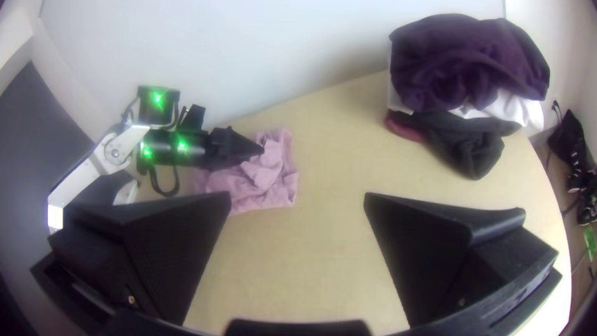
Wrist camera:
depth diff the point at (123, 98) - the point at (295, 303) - 17.5 inches
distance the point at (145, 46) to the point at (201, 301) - 30.9 inches
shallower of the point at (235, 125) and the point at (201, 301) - The point at (201, 301)
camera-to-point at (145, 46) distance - 20.8 inches
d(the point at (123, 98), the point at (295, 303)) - 41.4 inches
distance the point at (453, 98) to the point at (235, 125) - 23.3 inches
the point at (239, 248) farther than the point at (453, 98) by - 5.3 inches
